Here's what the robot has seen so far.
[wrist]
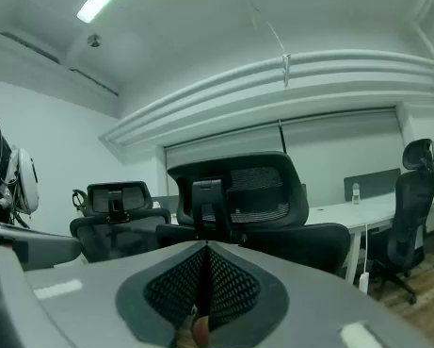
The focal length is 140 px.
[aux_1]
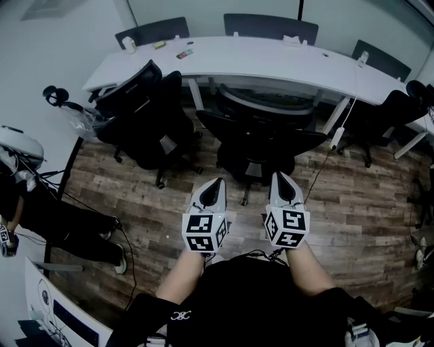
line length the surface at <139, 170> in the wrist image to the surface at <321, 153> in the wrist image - 2.62 metres
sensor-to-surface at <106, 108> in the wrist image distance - 2.13 metres
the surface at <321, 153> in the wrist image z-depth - 1.45 metres
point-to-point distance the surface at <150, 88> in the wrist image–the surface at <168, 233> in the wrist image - 2.59 metres
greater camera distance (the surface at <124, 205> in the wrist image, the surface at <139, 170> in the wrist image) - the surface at <139, 170> in the wrist image
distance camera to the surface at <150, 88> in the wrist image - 2.09 metres
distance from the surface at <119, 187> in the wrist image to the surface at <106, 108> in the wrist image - 2.60 metres
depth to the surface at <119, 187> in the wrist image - 0.58 metres
